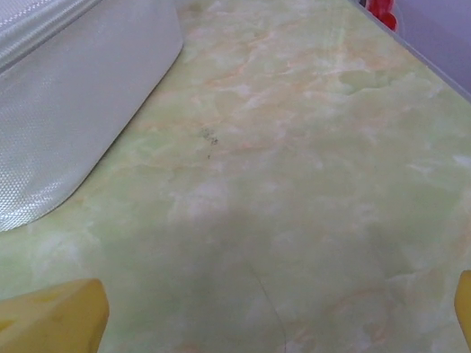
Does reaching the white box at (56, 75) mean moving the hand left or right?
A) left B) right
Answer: A
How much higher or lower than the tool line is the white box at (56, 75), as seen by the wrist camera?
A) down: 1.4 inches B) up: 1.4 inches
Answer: B
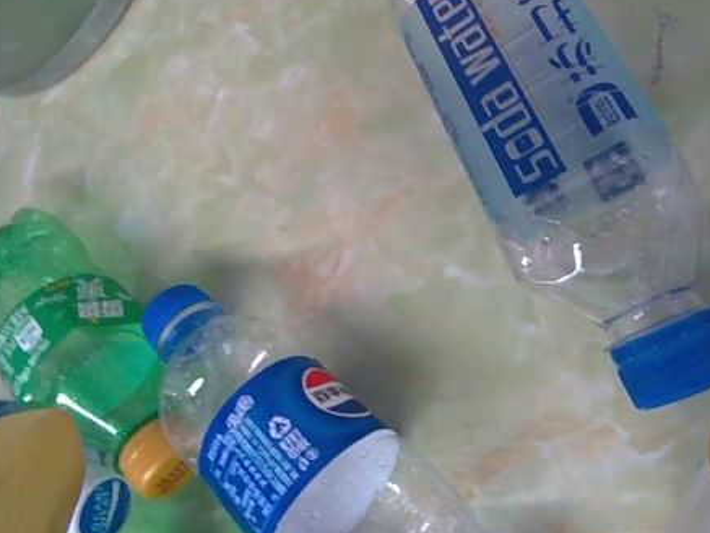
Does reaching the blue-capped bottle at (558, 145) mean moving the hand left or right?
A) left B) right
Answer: B
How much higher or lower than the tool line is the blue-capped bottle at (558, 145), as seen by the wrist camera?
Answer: up: 0.4 inches
